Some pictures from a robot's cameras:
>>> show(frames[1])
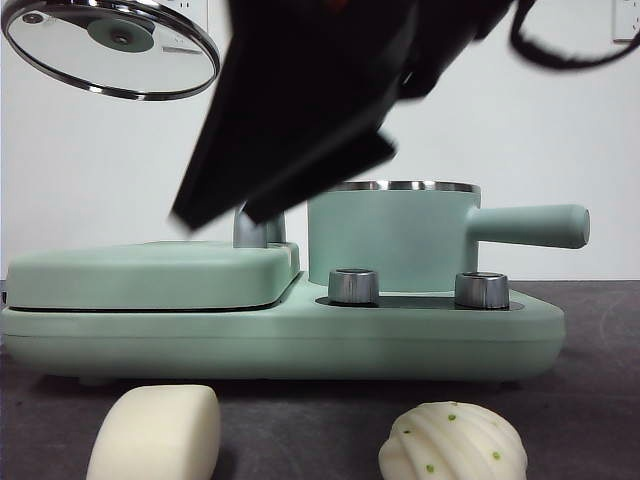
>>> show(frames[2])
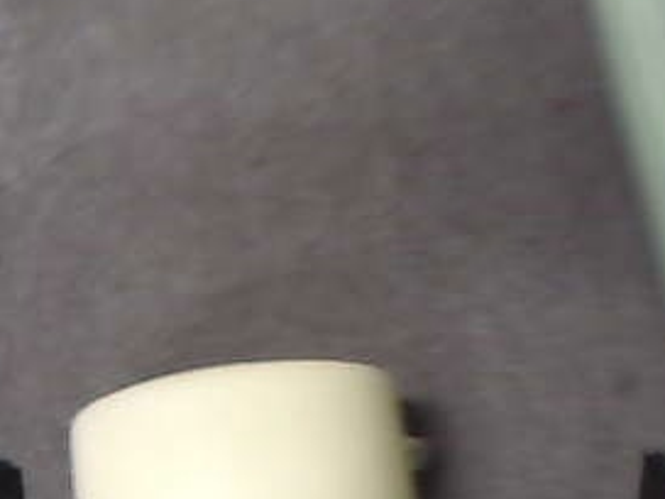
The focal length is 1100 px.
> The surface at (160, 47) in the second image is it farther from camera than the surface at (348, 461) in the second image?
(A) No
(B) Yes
(B) Yes
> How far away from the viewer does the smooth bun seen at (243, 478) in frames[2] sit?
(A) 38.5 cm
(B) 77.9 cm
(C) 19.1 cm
(C) 19.1 cm
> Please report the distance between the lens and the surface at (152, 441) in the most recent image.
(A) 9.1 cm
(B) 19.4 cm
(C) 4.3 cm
(B) 19.4 cm
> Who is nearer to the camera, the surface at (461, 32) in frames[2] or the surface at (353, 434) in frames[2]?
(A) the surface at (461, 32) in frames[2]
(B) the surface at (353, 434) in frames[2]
(B) the surface at (353, 434) in frames[2]
